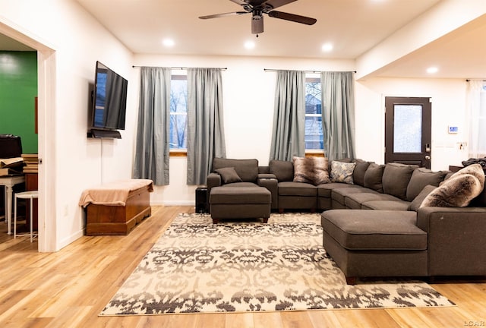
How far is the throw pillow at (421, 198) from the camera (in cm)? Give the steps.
Opposite edges: (432, 185), (410, 210)
True span ≈ 33.8 cm
Apparent span = √((432 − 410)² + (210 − 185)²) = 33 px
Focal length ≈ 290 px
Distance = focal length × true span / apparent span = 290 × 33.8 / 33 = 297.0 cm
